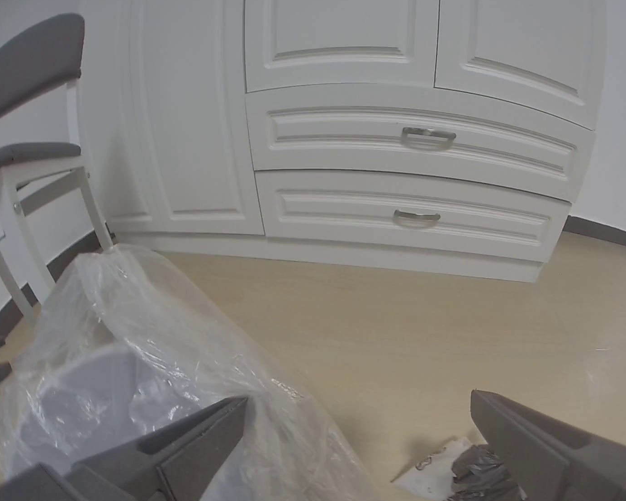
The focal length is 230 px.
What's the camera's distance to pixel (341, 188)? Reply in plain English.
Pixel (341, 188) has a depth from the camera of 541 mm.
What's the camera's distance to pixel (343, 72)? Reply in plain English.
Pixel (343, 72) has a depth from the camera of 416 mm.
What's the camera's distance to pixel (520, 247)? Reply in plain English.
Pixel (520, 247) has a depth from the camera of 454 mm.
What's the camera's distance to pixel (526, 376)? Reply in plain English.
Pixel (526, 376) has a depth from the camera of 275 mm.
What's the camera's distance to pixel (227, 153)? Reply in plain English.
Pixel (227, 153) has a depth from the camera of 578 mm.
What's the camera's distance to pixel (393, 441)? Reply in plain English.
Pixel (393, 441) has a depth from the camera of 250 mm.
